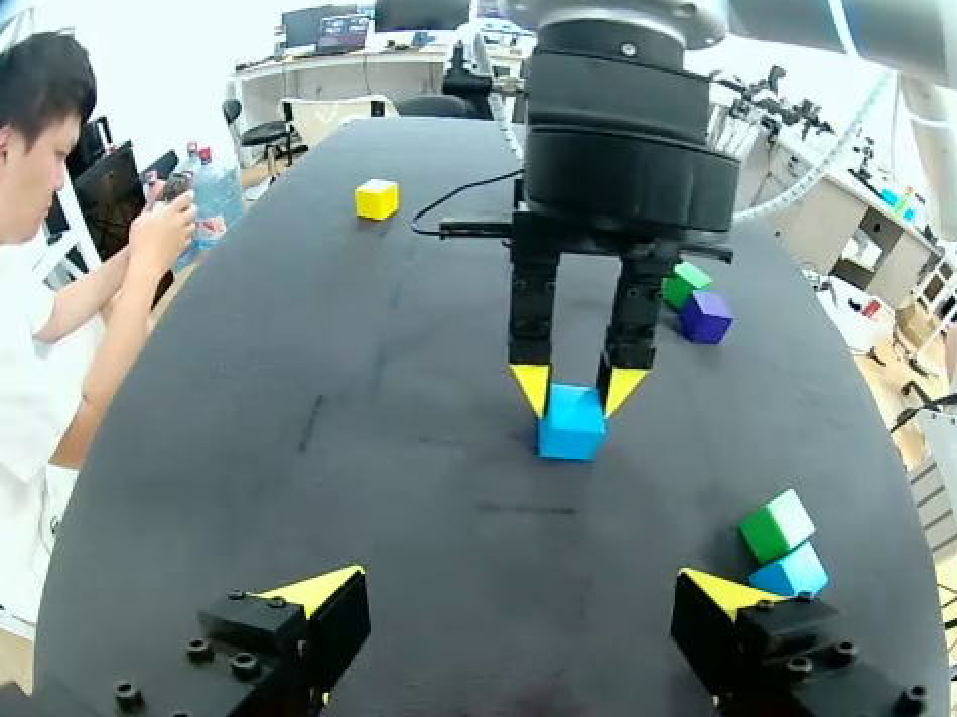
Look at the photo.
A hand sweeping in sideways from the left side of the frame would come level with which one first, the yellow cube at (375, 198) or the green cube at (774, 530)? the yellow cube
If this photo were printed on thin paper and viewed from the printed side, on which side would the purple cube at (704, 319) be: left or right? right
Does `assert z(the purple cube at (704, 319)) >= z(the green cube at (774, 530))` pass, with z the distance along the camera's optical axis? yes
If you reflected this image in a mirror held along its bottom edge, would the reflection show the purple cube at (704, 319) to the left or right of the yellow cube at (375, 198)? right
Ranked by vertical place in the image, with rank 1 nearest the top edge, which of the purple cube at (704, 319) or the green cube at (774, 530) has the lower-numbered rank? the purple cube
